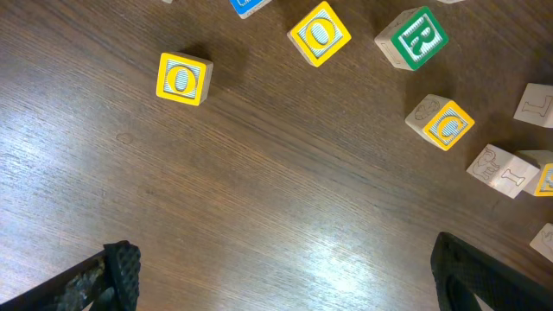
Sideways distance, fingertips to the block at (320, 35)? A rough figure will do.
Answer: right by 1 in
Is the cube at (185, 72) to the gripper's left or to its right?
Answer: left
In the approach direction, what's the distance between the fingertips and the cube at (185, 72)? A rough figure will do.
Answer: approximately 5 in
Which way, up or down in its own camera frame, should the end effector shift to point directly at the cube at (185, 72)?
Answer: up
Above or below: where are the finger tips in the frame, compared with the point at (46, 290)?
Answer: above
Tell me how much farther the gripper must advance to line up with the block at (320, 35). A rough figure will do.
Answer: approximately 5 in
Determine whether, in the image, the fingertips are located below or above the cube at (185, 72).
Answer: below
